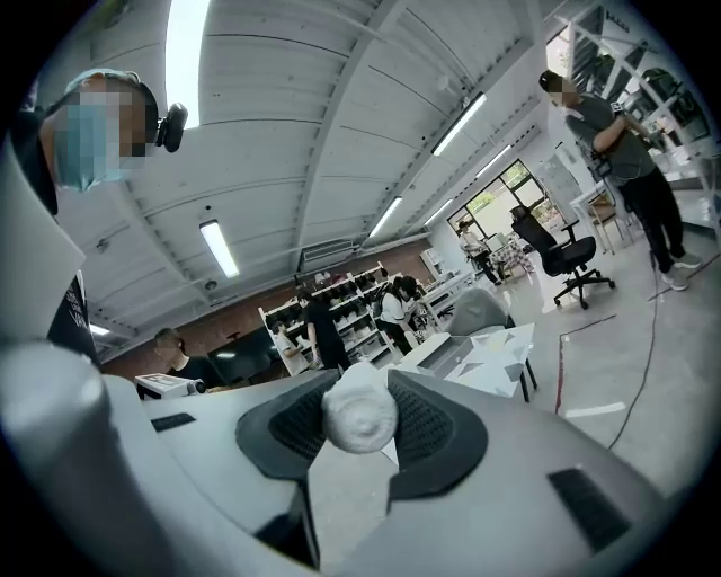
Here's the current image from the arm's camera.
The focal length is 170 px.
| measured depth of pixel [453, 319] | 4 ft |
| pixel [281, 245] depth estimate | 10 ft |
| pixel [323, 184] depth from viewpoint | 8 ft |
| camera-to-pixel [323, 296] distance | 12 ft |
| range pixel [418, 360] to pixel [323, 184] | 9 ft |
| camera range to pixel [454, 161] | 11 ft |
